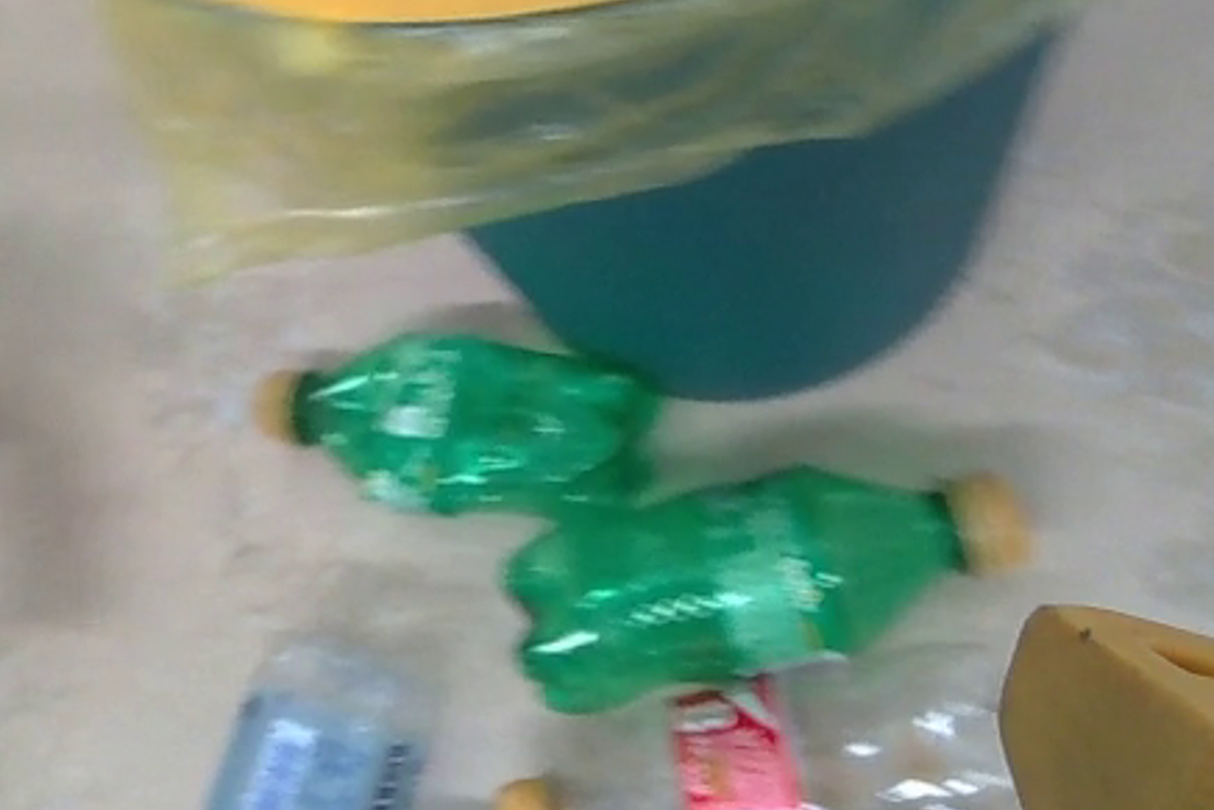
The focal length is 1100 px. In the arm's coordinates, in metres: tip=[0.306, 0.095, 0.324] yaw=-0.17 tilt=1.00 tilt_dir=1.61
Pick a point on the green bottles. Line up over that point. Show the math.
Green bottles: at (736, 574)
Spot straight below the gripper: (738, 793)
Error right in the image: about 0.006 m
Error up in the image: about 0.060 m
Image right, in the arm's axes = (cos(yaw), sin(yaw)) = (cos(-0.17), sin(-0.17)) = (0.986, -0.169)
Image up, in the arm's axes = (-sin(yaw), cos(yaw)) = (0.169, 0.986)
Move = error right * image right + error up * image up = 0.006 * (0.986, -0.169) + 0.060 * (0.169, 0.986) = (0.016, 0.058) m
New position = tip + move = (0.306, 0.095) + (0.016, 0.058) = (0.322, 0.153) m
Length of the move = sqrt(0.016^2 + 0.058^2) = 0.060 m
Already lined up (within 0.02 m)? 0.060 >= 0.02, so no
